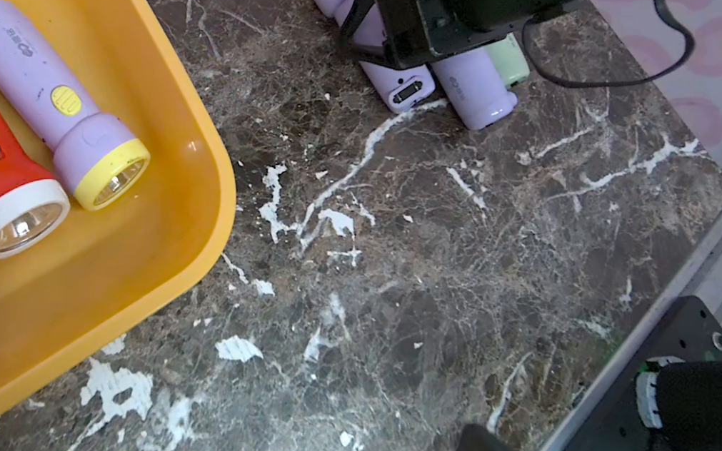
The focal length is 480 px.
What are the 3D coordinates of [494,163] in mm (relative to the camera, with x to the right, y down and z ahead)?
(97, -48, 422)

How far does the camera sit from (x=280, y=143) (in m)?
0.322

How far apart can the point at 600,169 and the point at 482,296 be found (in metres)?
0.183

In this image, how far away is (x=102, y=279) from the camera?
0.771ft

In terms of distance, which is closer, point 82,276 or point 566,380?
point 82,276

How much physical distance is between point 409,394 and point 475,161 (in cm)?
17.7

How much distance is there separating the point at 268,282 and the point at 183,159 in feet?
0.304

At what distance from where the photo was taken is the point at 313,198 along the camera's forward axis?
32.5 cm

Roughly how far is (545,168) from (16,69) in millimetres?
400

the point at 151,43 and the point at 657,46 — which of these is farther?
the point at 657,46

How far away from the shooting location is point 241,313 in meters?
0.279

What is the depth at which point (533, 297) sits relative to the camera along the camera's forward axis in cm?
40.2

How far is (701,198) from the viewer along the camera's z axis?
0.544 m

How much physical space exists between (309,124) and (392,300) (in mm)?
123

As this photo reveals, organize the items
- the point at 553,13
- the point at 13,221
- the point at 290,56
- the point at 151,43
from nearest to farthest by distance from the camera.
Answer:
the point at 13,221 → the point at 151,43 → the point at 553,13 → the point at 290,56

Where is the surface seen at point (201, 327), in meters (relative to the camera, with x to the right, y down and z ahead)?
(-0.090, 0.055, 0.264)

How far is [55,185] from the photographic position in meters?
0.199

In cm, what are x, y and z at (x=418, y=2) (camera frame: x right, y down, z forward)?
(3.0, -11.7, 28.0)

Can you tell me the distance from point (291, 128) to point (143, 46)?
0.127 meters

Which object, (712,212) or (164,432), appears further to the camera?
(712,212)

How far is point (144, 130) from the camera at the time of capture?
25.6 centimetres

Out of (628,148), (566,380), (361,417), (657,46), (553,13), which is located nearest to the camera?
(553,13)

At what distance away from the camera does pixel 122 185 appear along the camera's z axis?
23.9 centimetres
